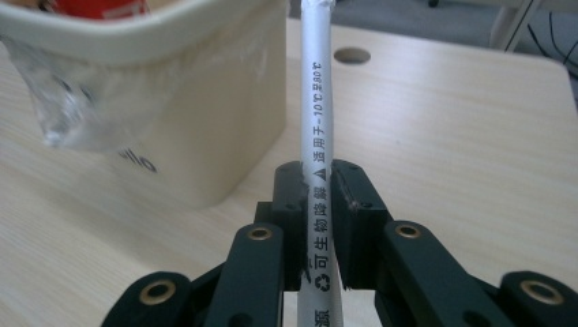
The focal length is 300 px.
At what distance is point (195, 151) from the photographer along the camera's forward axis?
199 mm

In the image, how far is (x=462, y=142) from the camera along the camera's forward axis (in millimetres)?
285

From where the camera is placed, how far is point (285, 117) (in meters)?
0.30

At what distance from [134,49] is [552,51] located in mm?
2102

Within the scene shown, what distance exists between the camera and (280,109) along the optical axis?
0.28 metres

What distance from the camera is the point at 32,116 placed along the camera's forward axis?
34.1cm

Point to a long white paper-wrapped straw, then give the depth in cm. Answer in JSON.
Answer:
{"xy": [316, 136], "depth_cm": 10.7}

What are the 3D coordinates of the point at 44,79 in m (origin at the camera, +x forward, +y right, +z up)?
(0.188, -0.156, 0.053)

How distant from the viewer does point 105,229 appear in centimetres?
23.7

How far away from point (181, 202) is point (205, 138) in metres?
0.08

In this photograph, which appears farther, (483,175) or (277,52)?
(483,175)

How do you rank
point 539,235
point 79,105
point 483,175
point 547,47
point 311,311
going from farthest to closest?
1. point 547,47
2. point 483,175
3. point 539,235
4. point 79,105
5. point 311,311

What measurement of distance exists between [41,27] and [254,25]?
11.2 cm

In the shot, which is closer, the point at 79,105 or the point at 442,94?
the point at 79,105

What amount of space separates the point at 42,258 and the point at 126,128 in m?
0.14

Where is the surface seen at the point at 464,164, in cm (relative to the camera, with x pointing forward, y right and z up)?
(26.7, 15.9, -0.1)

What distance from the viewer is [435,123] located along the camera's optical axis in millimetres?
304

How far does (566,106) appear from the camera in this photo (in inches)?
12.31
